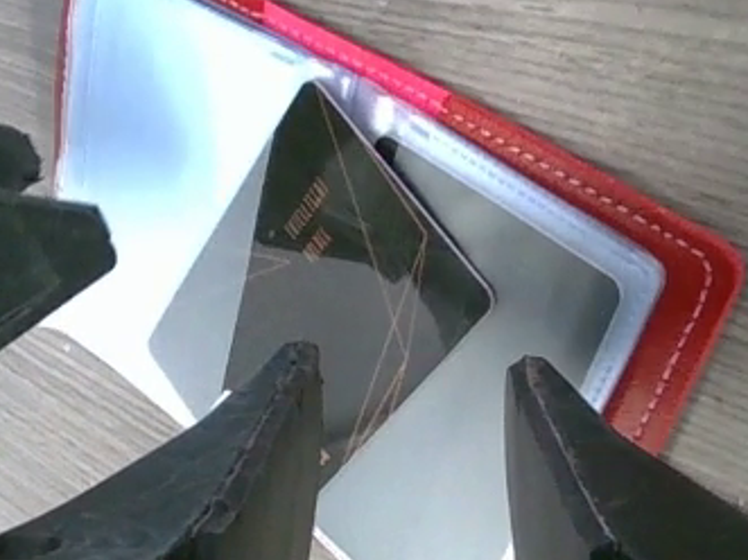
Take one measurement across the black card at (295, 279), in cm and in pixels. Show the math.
Real size ≈ 5.4 cm
Edge pixels: (226, 214), (412, 390)
Size in the image = √((412 - 226)² + (390 - 214)²) = 256 px
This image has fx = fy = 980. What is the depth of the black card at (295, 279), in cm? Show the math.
Distance = focal length × real size / size in the image = 980 × 5.4 / 256 = 20.7 cm
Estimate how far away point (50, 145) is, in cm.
24.4
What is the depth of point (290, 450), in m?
0.110
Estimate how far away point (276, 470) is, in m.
0.100
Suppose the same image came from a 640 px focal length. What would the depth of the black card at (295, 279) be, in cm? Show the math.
Distance = focal length × real size / size in the image = 640 × 5.4 / 256 = 13.5 cm
